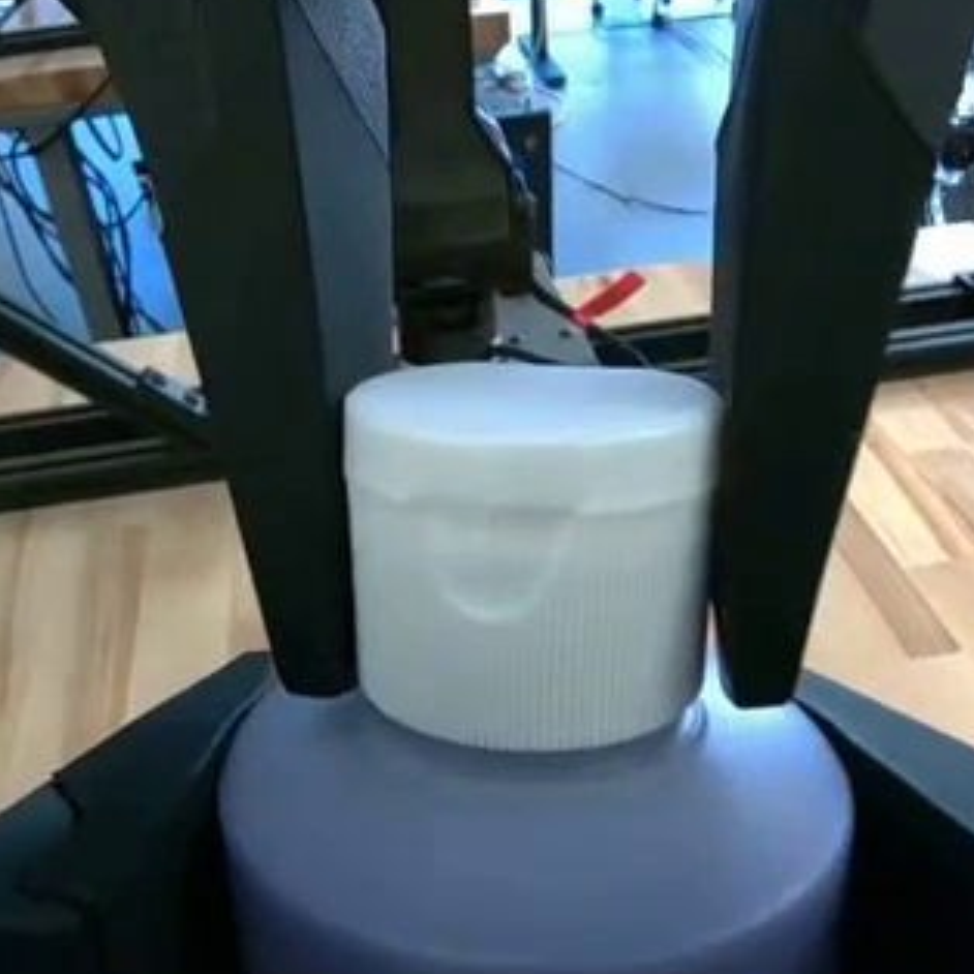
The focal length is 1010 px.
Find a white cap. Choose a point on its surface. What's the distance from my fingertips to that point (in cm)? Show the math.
Where the fingertips would meet: at (527, 698), depth: about 10.9 cm
White cap: at (525, 553), depth: about 6.5 cm
Forward = object depth - fingertip depth = 6.5 - 10.9 = -4.4 cm
Right of the fingertips: about -0.4 cm
Down from the fingertips: about -1.7 cm
Total distance = sqrt(forward^2 + right^2 + down^2) = sqrt((-4.4)^2 + (-0.4)^2 + (-1.7)^2) = 4.7 cm
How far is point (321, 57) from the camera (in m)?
0.076
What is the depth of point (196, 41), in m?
0.068
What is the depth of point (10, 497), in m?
0.557
